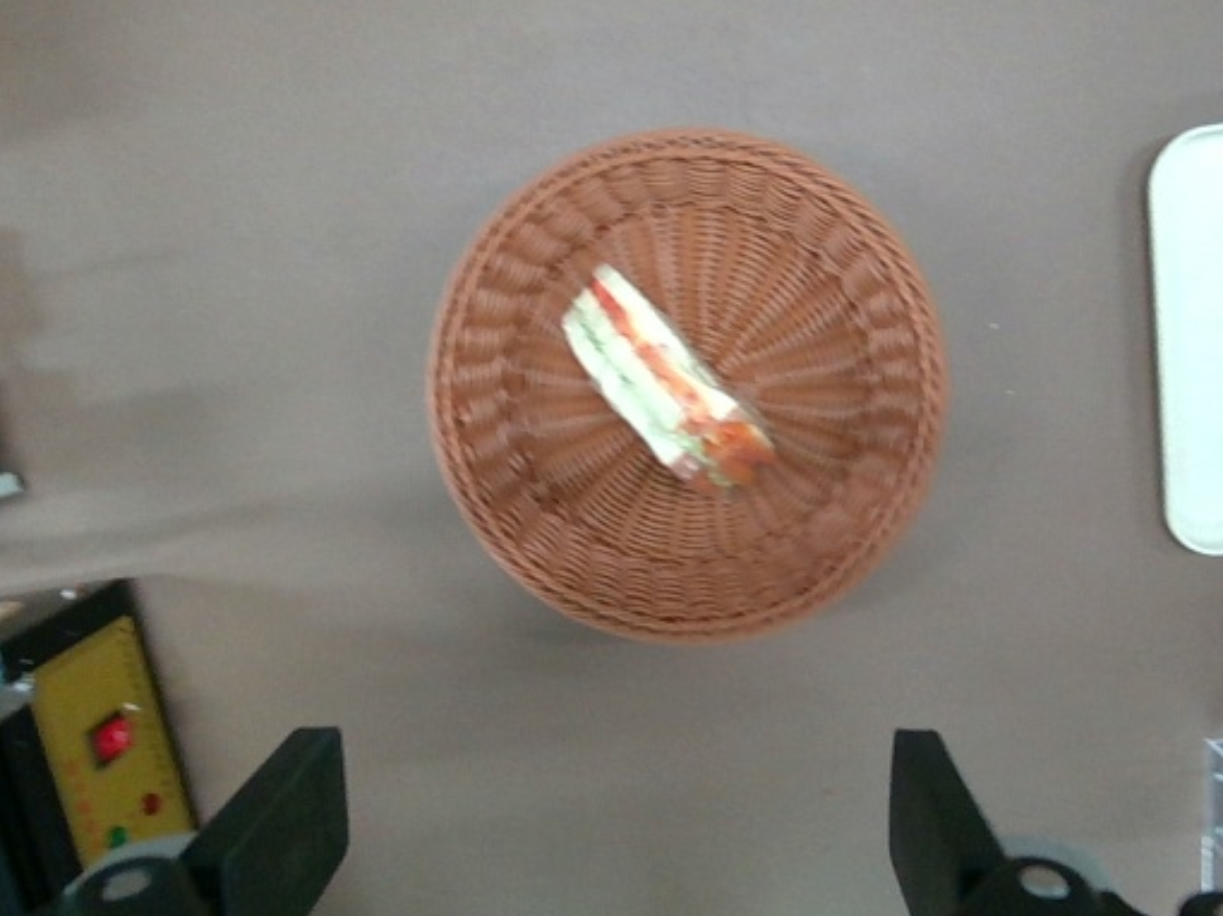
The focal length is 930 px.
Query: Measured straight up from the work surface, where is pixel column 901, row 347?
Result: It's 4.4 cm up.
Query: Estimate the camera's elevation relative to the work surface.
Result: It's 57.3 cm up.
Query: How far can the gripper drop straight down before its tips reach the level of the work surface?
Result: I'd estimate 42.3 cm.
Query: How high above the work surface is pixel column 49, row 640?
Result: Its height is 7.8 cm.
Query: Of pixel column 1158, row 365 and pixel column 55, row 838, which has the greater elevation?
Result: It's pixel column 55, row 838.
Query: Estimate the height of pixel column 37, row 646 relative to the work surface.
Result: It's 8.7 cm up.
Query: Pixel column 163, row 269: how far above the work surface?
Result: It's 0.0 cm up.
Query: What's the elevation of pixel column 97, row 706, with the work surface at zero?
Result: Its height is 6.0 cm.
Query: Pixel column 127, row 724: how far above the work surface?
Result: Its height is 4.1 cm.
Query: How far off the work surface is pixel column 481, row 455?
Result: It's 3.6 cm up.
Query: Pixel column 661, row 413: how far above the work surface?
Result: It's 11.0 cm up.
